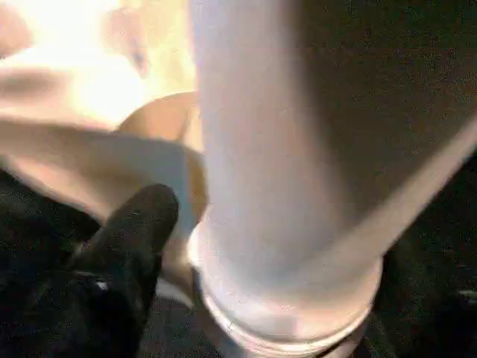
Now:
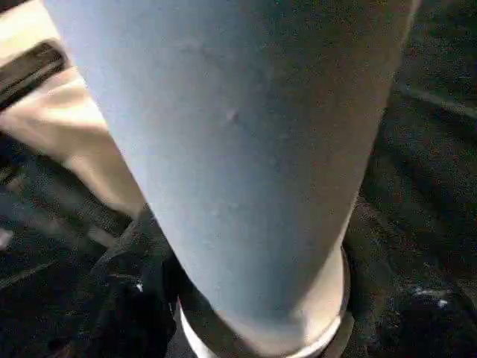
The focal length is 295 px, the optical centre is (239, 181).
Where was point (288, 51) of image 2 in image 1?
moved
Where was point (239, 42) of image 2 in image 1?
moved
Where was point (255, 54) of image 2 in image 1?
moved
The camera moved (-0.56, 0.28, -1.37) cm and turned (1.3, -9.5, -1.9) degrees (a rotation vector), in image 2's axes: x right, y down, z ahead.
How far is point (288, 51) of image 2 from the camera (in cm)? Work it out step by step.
Match in image 1: it moved, so can't triangulate
Depth by eye ~ 3.6 cm
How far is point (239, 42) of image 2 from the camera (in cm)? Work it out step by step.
Match in image 1: it moved, so can't triangulate
Depth by eye ~ 3.5 cm
